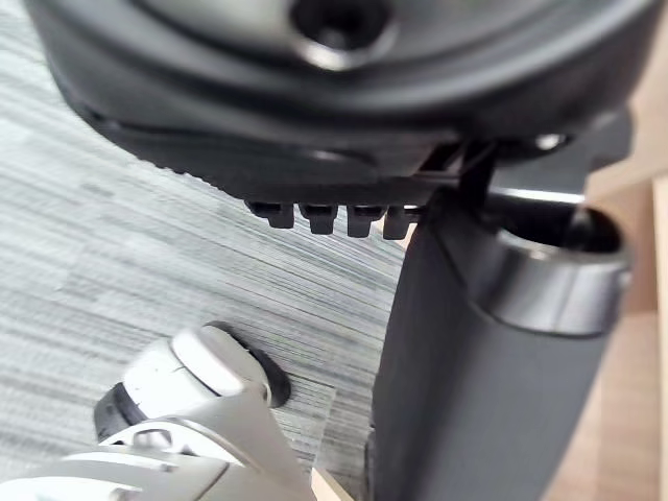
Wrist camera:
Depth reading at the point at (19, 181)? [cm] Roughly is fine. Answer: roughly 49 cm
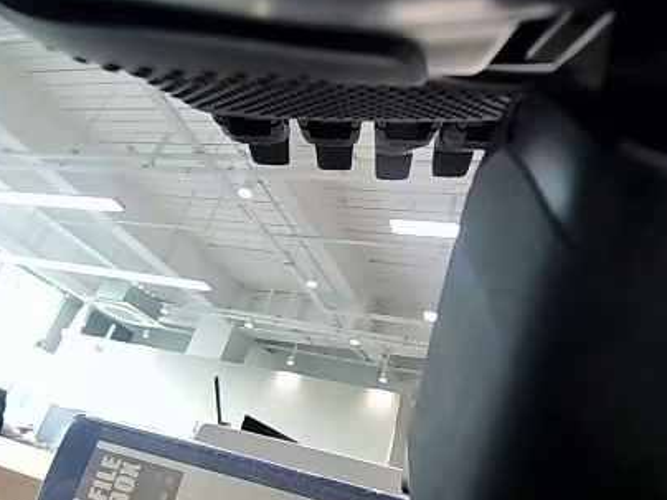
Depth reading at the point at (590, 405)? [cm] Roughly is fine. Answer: roughly 5 cm
